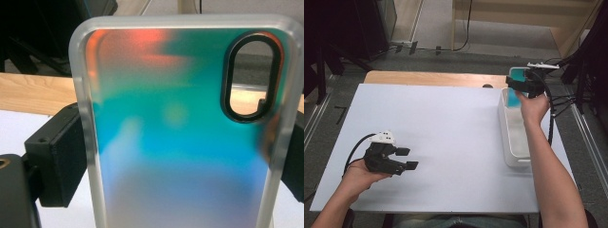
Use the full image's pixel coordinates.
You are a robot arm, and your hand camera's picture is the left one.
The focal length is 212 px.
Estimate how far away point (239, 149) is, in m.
0.086
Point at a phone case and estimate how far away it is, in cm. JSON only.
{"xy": [187, 137], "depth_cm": 8.5}
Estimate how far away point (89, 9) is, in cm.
140.3
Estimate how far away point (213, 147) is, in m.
0.086
